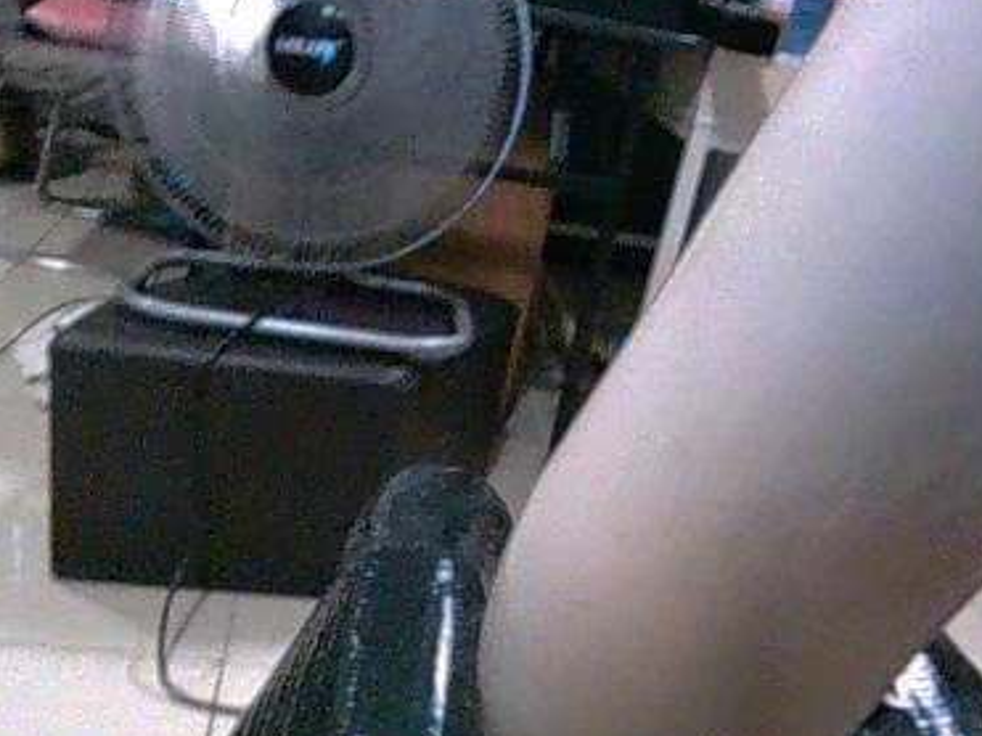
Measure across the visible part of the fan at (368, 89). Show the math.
Real size ≈ 38.7 cm
Opposite edges: (130, 58), (521, 110)
Size in pixels = sqrt((521 - 130)^2 + (110 - 58)^2) = 394 px
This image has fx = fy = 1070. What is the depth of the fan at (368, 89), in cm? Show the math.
Distance from the camera = focal length * real size / size in pixels = 1070 * 38.7 / 394 = 105.1 cm
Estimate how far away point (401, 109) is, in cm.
106.5
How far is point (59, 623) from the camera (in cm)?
107.8
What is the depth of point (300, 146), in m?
1.06
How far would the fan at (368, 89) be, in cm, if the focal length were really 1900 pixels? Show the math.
Distance from the camera = focal length * real size / size in pixels = 1900 * 38.7 / 394 = 186.6 cm
